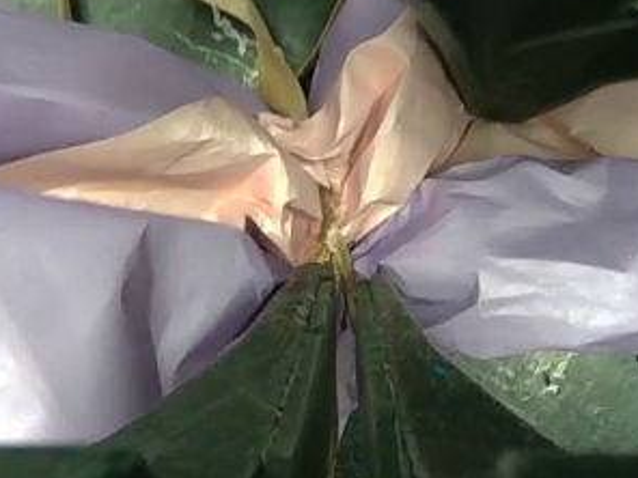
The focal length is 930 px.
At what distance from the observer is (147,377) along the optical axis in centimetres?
12.6

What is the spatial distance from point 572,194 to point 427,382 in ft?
0.215

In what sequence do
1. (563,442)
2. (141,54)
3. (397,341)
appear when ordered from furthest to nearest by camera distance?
(563,442) > (141,54) > (397,341)

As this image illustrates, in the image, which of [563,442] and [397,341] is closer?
[397,341]

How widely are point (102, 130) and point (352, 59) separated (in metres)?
0.043

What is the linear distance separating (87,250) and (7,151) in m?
0.019

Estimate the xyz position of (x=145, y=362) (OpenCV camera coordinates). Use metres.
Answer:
(-0.023, 0.016, 0.127)

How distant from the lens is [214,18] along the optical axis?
198mm

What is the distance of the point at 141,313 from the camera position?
0.128 m

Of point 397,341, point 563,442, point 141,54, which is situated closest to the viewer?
point 397,341

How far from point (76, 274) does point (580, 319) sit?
0.245 feet

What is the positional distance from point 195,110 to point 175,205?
14 millimetres

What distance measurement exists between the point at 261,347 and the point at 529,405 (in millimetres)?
107

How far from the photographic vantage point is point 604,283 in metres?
0.141

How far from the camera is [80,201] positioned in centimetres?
13.2

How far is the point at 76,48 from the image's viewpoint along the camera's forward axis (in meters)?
0.136

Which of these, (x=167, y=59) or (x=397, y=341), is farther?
(x=167, y=59)

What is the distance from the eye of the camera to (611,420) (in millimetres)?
199

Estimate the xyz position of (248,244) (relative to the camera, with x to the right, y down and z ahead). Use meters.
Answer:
(-0.010, 0.001, 0.139)

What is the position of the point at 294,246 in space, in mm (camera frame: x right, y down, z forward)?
(-4, 1, 145)

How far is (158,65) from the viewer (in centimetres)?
14.3

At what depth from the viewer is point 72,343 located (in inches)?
4.68
